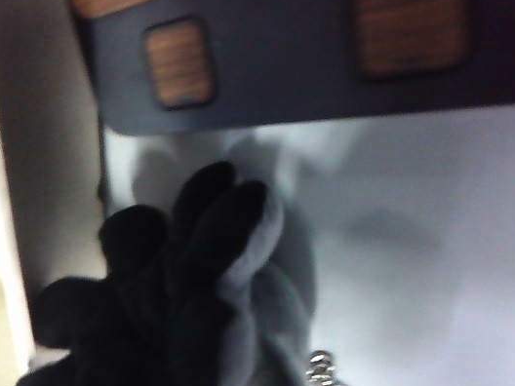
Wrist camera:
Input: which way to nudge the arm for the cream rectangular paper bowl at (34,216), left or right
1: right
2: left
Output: 2
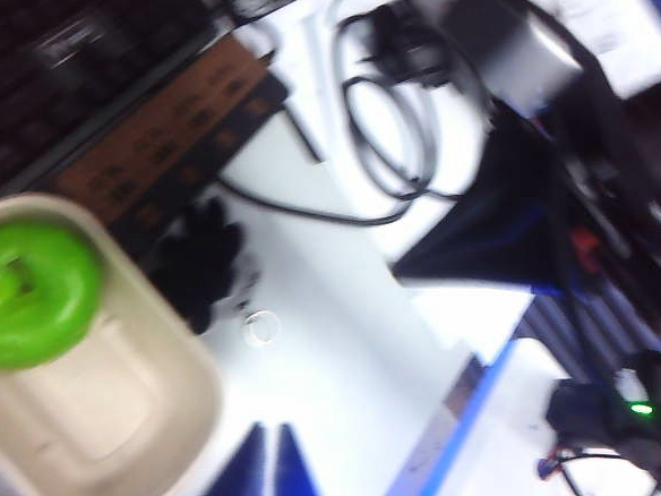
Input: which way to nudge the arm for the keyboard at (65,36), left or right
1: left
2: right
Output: 1
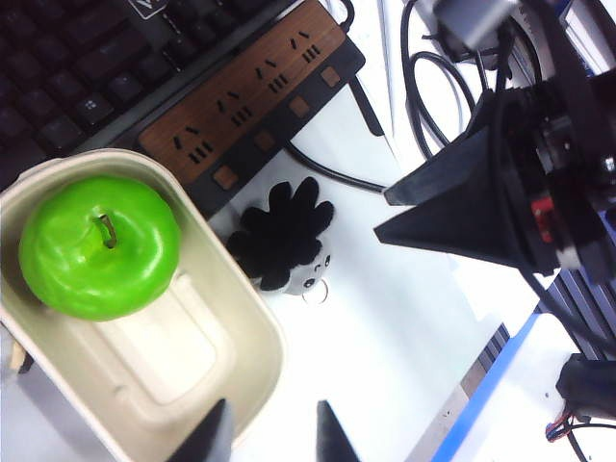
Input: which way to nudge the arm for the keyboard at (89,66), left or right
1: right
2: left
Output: 2
